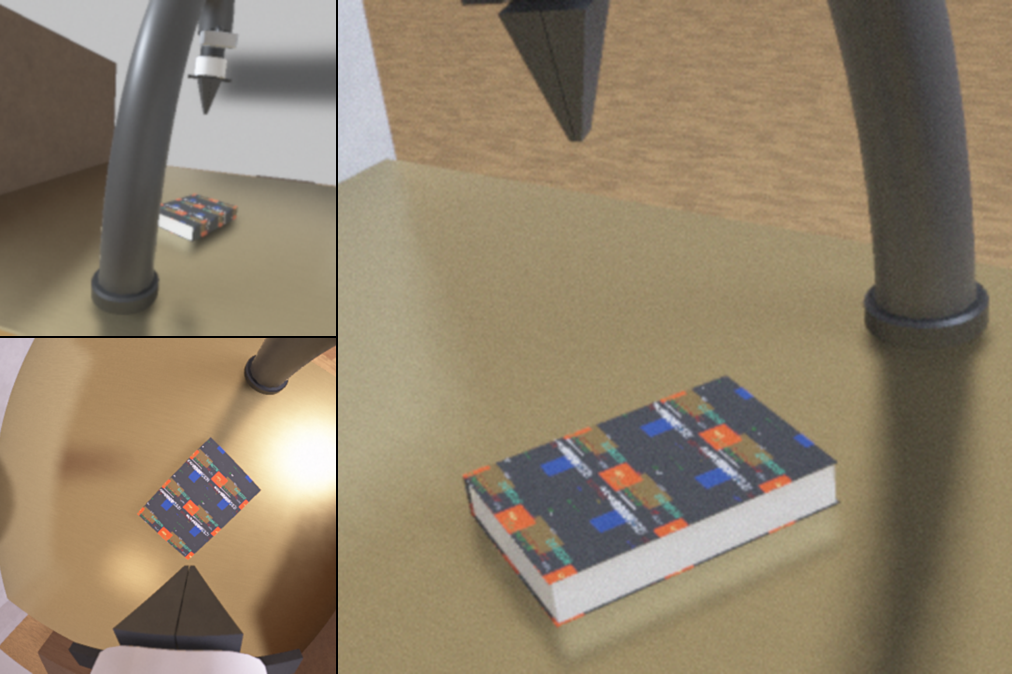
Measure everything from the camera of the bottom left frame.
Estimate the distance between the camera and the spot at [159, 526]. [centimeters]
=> 35.6
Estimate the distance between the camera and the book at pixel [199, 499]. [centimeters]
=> 33.4
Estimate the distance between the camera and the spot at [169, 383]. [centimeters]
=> 32.7
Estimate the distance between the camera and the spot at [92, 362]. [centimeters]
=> 33.8
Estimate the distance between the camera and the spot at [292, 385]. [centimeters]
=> 28.5
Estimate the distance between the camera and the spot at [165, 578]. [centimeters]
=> 41.1
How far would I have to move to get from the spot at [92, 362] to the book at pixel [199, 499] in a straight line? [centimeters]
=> 38.5
